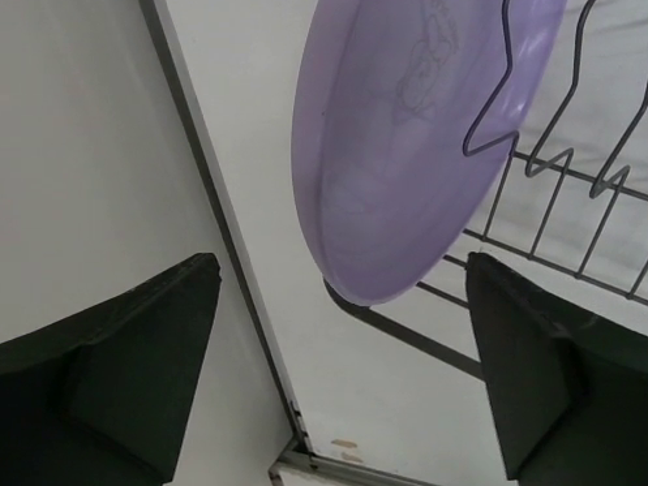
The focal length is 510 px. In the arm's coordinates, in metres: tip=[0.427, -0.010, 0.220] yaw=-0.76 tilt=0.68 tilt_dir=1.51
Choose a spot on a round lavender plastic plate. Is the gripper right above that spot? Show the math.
Round lavender plastic plate: at (404, 55)
Going straight down, the gripper lands at: (462, 155)
Error right in the image ≈ -0.005 m
Error up in the image ≈ 0.053 m
Image right, in the arm's axes = (cos(yaw), sin(yaw)) = (cos(-0.76), sin(-0.76)) = (0.725, -0.689)
Image up, in the arm's axes = (-sin(yaw), cos(yaw)) = (0.689, 0.725)
Move = error right × image right + error up × image up = -0.005 × (0.725, -0.689) + 0.053 × (0.689, 0.725) = (0.033, 0.042) m
Target = tip + move = (0.427, -0.010) + (0.033, 0.042) = (0.460, 0.032) m
Length of the move = √(0.033² + 0.042²) = 0.053 m
Lined up (within 0.02 m)? 0.053 ≥ 0.02, so no
